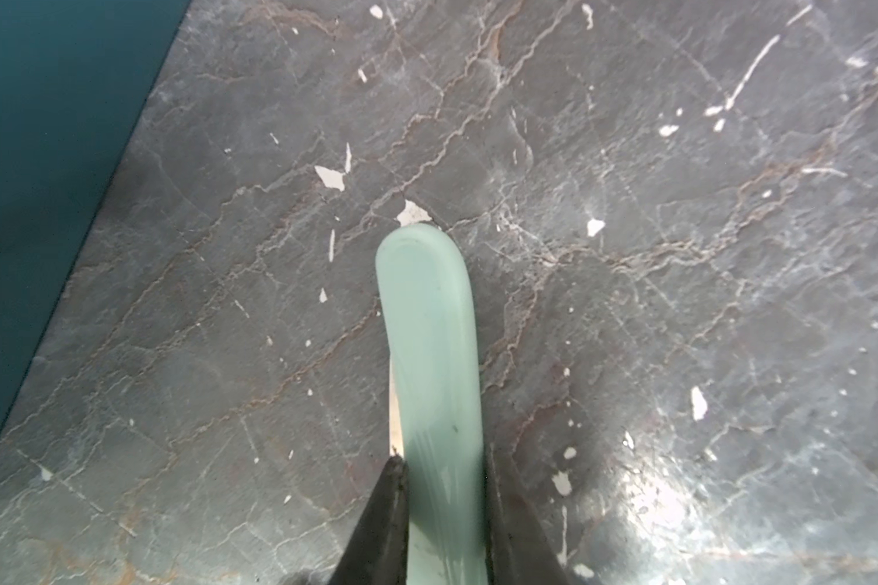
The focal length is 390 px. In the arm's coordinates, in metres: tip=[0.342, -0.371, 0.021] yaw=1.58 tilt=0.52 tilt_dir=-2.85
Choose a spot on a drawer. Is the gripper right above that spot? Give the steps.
Drawer: pixel (11, 108)
Where the gripper would land: (449, 482)
Gap right in the picture ≈ -0.098 m
Gap up in the picture ≈ 0.083 m
Picture right, in the arm's axes = (cos(yaw), sin(yaw)) = (cos(1.58), sin(1.58)) = (-0.009, 1.000)
Picture up, in the arm's axes = (-sin(yaw), cos(yaw)) = (-1.000, -0.009)
Move = gap right × picture right + gap up × picture up = -0.098 × (-0.009, 1.000) + 0.083 × (-1.000, -0.009) = (-0.082, -0.099) m
Goal = tip + move = (0.342, -0.371) + (-0.082, -0.099) = (0.260, -0.470) m
Length of the move = √((-0.082)² + (-0.099)²) = 0.129 m
Lined up (within 0.02 m)? 0.129 ≥ 0.02, so no
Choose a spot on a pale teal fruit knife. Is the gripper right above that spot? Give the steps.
Pale teal fruit knife: pixel (436, 362)
Where the gripper would land: (449, 482)
Gap right in the picture ≈ -0.002 m
Gap up in the picture ≈ 0.028 m
Picture right, in the arm's axes = (cos(yaw), sin(yaw)) = (cos(1.58), sin(1.58)) = (-0.009, 1.000)
Picture up, in the arm's axes = (-sin(yaw), cos(yaw)) = (-1.000, -0.009)
Move = gap right × picture right + gap up × picture up = -0.002 × (-0.009, 1.000) + 0.028 × (-1.000, -0.009) = (-0.028, -0.002) m
Goal = tip + move = (0.342, -0.371) + (-0.028, -0.002) = (0.314, -0.373) m
Length of the move = √((-0.028)² + (-0.002)²) = 0.028 m
Lined up (within 0.02 m)? 0.028 ≥ 0.02, so no
